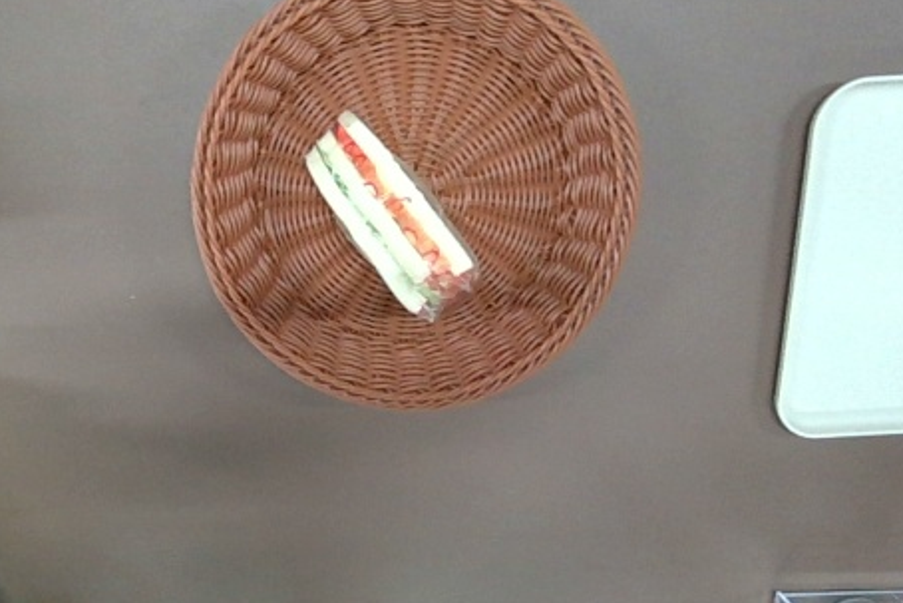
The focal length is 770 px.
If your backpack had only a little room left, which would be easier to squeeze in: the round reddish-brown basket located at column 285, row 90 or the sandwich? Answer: The sandwich
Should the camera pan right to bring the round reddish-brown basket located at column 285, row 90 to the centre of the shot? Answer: No
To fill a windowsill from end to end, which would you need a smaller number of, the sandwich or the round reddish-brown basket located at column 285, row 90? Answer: The round reddish-brown basket
